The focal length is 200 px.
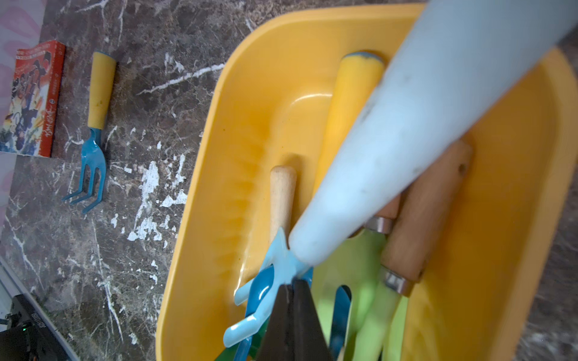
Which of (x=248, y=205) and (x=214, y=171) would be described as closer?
(x=214, y=171)

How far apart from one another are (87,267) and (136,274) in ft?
0.392

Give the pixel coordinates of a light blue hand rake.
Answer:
[407, 125]

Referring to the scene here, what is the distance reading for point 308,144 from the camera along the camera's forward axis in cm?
16.8

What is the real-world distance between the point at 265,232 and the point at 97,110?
0.311 metres

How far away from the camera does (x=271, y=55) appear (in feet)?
0.439

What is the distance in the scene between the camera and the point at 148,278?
247mm

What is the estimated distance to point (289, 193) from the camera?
15.6cm

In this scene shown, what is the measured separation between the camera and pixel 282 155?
0.576 ft

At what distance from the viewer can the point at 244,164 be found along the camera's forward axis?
0.163m

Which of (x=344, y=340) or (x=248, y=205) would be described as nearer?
(x=344, y=340)

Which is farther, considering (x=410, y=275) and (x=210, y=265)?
(x=210, y=265)

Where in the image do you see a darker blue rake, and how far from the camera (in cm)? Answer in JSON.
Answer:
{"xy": [93, 156], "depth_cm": 30.2}

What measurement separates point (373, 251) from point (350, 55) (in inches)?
4.32

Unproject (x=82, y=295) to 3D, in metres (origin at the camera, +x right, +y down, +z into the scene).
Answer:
(-0.308, 0.161, 0.304)

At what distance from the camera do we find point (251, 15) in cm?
21.0

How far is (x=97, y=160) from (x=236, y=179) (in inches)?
10.94

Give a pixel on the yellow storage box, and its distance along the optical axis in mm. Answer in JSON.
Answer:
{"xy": [250, 125], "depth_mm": 157}

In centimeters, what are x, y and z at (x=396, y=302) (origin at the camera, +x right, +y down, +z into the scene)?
(6.2, 6.4, 11.4)

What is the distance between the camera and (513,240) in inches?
3.26
